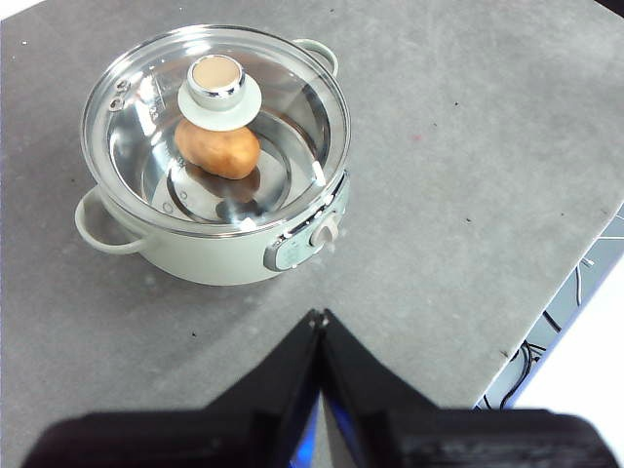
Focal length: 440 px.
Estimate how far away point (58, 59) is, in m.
0.597
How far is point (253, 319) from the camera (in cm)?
47.1
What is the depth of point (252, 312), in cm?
47.4
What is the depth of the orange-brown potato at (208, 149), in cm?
46.1
